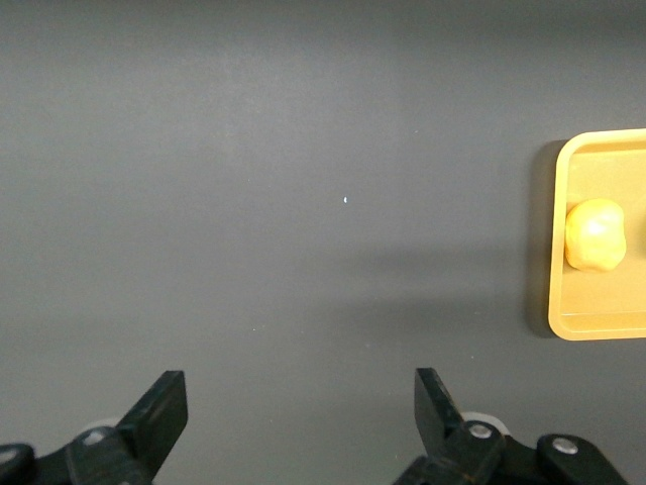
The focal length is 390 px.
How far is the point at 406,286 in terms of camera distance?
0.53 metres

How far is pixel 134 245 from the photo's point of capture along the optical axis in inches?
20.82

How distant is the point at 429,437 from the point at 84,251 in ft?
1.80

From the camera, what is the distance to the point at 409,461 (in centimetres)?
58.3

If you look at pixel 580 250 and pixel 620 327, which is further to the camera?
pixel 620 327

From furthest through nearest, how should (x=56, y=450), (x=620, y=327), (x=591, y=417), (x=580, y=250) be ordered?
(x=56, y=450) → (x=591, y=417) → (x=620, y=327) → (x=580, y=250)

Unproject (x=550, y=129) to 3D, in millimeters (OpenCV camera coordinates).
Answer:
(280, -146, 484)

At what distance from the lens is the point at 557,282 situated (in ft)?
1.62

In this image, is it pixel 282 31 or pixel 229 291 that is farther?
pixel 229 291

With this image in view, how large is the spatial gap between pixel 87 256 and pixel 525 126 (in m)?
0.60

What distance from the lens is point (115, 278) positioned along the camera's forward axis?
1.769ft

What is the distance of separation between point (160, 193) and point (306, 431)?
1.305ft

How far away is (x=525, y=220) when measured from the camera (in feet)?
1.66

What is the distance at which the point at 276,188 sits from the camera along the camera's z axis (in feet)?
1.67

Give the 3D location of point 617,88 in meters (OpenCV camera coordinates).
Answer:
(0.354, -0.193, 0.472)

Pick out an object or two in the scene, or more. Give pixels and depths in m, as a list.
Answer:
- potato (595, 235): 0.460 m

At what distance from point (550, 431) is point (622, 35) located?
0.53 m

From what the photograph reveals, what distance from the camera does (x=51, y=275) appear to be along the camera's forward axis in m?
0.54
